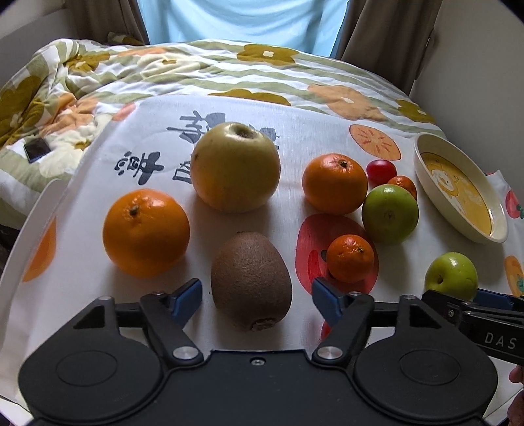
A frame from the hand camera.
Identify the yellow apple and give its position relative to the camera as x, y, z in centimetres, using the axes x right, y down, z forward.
(-1.6, -4.2, 16.9)

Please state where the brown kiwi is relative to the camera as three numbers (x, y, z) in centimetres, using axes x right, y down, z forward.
(-0.4, 3.0, 13.5)

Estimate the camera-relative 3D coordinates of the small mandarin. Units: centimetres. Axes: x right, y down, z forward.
(6.5, 2.2, 16.4)

